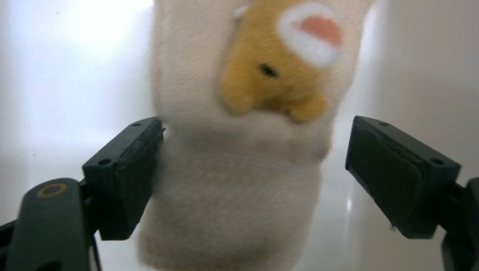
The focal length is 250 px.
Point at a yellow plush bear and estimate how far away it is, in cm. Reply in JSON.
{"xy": [285, 51], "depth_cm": 6.9}
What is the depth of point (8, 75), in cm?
10.6
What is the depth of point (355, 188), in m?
0.144
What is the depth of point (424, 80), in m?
0.144
